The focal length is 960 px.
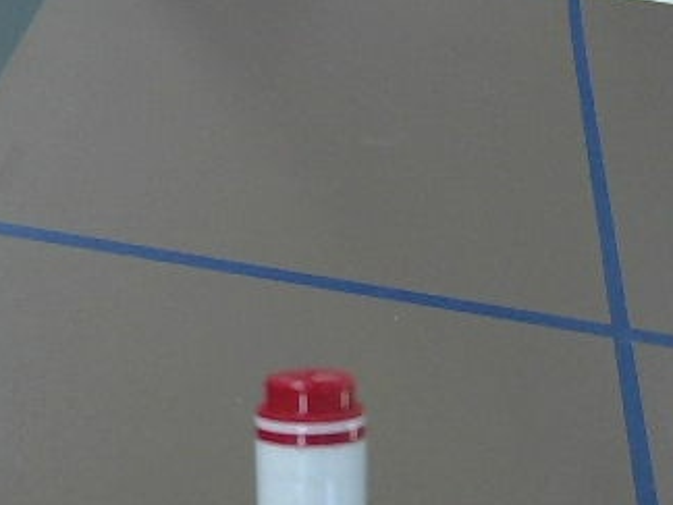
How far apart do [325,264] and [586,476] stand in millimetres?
182

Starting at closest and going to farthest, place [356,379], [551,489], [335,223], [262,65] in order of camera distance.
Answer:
[551,489], [356,379], [335,223], [262,65]

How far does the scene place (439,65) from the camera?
71.7cm

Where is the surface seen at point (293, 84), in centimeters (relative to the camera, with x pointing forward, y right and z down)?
(67.6, -3.0, -11.5)

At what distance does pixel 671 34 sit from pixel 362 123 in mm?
288

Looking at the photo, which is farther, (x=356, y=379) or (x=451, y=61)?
(x=451, y=61)

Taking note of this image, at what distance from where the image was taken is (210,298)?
521mm

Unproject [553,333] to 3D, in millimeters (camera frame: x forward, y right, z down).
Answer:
(538, 118, 45)

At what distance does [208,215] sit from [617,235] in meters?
0.247

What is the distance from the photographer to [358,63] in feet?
2.315

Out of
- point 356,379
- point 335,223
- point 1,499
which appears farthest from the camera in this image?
point 335,223

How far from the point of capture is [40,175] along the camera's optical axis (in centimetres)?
57.4

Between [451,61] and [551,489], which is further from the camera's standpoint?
[451,61]

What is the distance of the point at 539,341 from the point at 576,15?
0.357 meters

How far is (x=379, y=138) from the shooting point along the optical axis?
0.645m

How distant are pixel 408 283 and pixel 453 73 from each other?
8.62 inches

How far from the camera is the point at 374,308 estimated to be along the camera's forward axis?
1.749 feet

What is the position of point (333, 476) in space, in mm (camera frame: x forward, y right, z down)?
(136, 0, 32)

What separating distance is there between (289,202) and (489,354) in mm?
153

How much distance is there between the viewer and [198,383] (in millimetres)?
477

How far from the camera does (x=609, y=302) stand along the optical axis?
1.843 feet

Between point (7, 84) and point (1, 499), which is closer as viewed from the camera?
point (1, 499)

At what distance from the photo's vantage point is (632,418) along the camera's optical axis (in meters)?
0.501
